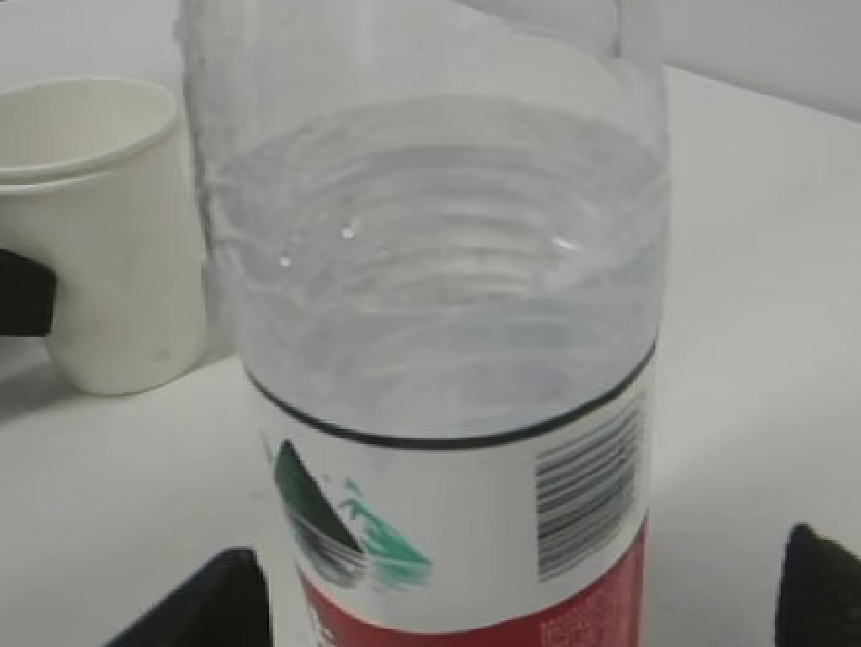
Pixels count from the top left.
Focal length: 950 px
- Which direction should a lid resting on the cup be shifted in the image to cover the bottle at (456, 246) instead, left or right?
- right
- Compared with the left side of the image, does the right side show less or more of the cup?
- less
- If the camera fired its flash, would the cup catch more of that light than the bottle at (456, 246)?
- no
